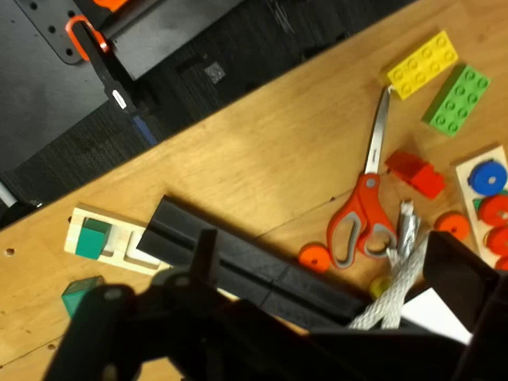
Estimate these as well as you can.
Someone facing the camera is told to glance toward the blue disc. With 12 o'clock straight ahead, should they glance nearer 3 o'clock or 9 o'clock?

9 o'clock

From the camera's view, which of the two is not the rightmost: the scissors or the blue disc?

the scissors

